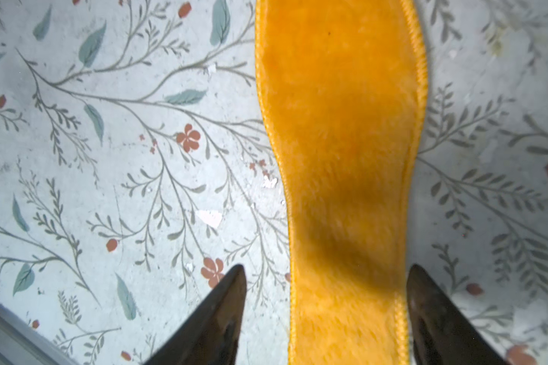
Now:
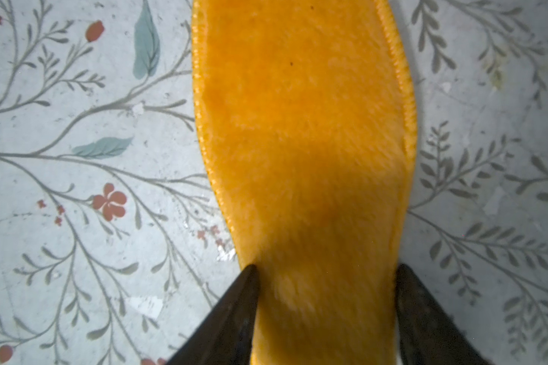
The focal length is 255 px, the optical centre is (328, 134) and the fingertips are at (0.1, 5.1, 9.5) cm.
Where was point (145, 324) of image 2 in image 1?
[208, 232]
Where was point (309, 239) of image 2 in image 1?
[338, 169]
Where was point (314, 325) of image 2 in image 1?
[341, 238]
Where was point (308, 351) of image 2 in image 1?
[335, 256]
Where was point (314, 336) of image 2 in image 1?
[340, 246]
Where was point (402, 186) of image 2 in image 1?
[413, 128]
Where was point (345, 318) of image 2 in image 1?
[364, 232]
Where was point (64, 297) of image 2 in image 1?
[153, 207]
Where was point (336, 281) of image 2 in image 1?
[358, 203]
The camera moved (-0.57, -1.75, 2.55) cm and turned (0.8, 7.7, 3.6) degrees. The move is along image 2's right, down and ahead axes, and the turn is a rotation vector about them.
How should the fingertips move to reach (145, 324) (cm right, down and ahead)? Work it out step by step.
Same point in image 1: (208, 232)
Lens distortion: small
Corrected for the turn = (208, 232) rotated by (-0.8, -7.7, -3.6) degrees = (169, 253)
Disparity in y = 253 − 324 = -71 px
Pixels from centre = 253 − 134 = 119 px
Depth = (focal length × move down − pixels from centre × move ahead) ÷ disparity = (255 × (-1.75) − 119 × 2.55) ÷ (-71) = (-446.25 − 303.45) ÷ (-71) = -749.7 ÷ (-71) = 10.6 cm
Right of the camera ≈ -7.6 cm
Down from the camera ≈ 7.4 cm
Offset = (right, down, depth) − fingertips = (-7.6, 7.4, 10.6) − (0.1, 5.1, 9.5) = (-7.7, 2.3, 1.1) cm
If I closed now, would that point be between the fingertips? no
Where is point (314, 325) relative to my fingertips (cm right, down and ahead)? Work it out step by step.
Same point in image 1: (341, 238)
Lens distortion: small
Corrected for the turn = (341, 238) rotated by (-0.8, -7.7, -3.6) degrees = (313, 242)
Disparity in y = 242 − 325 = -83 px
Pixels from centre = 242 − 134 = 108 px
Depth = (focal length × move down − pixels from centre × move ahead) ÷ disparity = (255 × (-1.75) − 108 × 2.55) ÷ (-83) = (-446.25 − 275.4) ÷ (-83) = -721.65 ÷ (-83) = 8.7 cm
Right of the camera ≈ -0.5 cm
Down from the camera ≈ 6.1 cm
Offset = (right, down, depth) − fingertips = (-0.5, 6.1, 8.7) − (0.1, 5.1, 9.5) = (-0.6, 1.0, -0.8) cm
If I closed now, would that point be between the fingertips? yes
